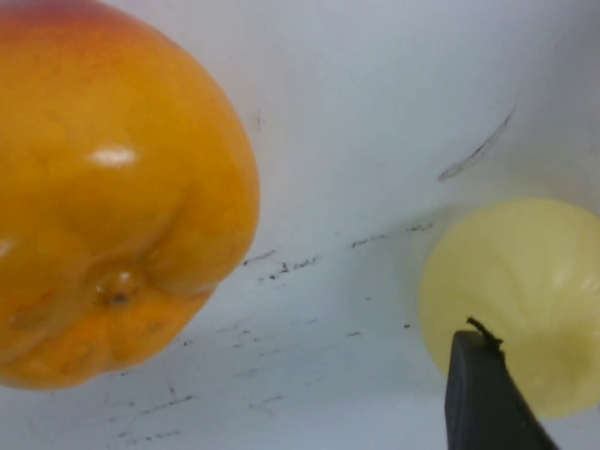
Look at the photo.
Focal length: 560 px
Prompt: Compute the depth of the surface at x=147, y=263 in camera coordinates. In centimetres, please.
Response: 11.2 centimetres

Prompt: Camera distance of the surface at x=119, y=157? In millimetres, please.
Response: 99 millimetres

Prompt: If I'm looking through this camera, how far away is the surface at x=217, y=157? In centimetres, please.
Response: 11.4 centimetres

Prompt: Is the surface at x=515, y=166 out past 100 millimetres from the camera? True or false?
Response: true

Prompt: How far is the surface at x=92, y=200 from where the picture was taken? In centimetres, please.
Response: 9.8 centimetres

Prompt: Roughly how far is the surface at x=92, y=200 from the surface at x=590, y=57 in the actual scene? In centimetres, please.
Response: 12.7 centimetres

